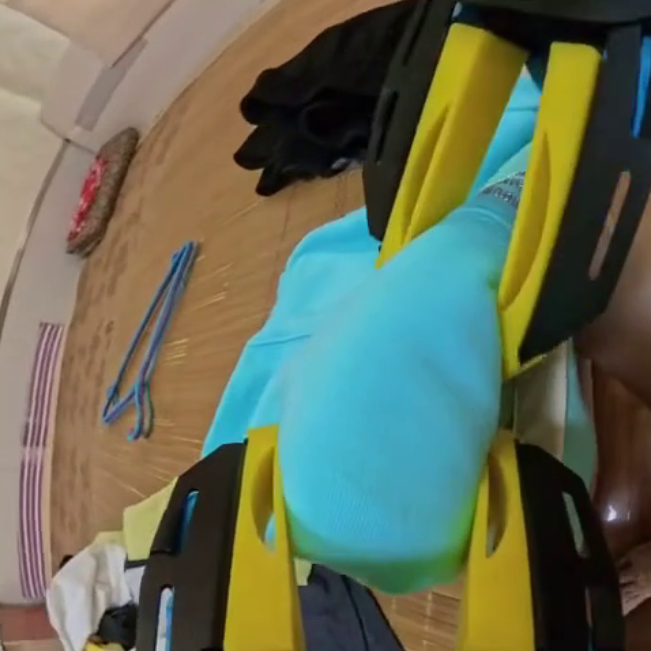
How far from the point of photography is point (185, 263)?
2.075 ft

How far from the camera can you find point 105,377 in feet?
2.93

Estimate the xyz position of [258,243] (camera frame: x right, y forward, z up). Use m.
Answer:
(-0.086, 0.493, 0.106)

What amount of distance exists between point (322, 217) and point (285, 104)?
0.13 m

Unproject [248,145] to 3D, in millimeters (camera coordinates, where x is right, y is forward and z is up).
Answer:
(-104, 485, 236)

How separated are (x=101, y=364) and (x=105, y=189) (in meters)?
0.95

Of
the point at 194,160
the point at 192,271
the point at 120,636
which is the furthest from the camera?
the point at 194,160

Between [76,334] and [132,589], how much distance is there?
132.9cm

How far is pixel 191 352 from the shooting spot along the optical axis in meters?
0.54

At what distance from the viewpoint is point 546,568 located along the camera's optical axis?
0.189 ft

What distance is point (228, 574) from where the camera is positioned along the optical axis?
67 mm

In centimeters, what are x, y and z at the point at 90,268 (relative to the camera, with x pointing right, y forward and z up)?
(-101.5, 154.7, 29.3)

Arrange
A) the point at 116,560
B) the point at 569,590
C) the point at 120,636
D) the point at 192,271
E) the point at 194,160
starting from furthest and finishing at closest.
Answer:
the point at 194,160 → the point at 192,271 → the point at 116,560 → the point at 120,636 → the point at 569,590

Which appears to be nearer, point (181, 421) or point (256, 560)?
point (256, 560)

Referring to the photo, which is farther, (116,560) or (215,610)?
(116,560)

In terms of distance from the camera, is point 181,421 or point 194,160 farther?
point 194,160

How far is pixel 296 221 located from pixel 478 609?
1.421 ft

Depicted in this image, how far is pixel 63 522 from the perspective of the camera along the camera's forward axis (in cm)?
112.9

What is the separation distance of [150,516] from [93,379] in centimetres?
73.9

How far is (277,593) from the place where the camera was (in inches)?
2.44

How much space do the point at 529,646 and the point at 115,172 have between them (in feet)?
6.33

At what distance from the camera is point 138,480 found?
59.2 cm

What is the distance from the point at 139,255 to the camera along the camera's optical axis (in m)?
0.94
